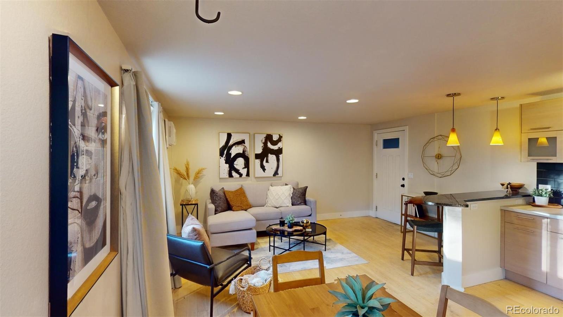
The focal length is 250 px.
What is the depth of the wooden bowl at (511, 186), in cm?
332.0
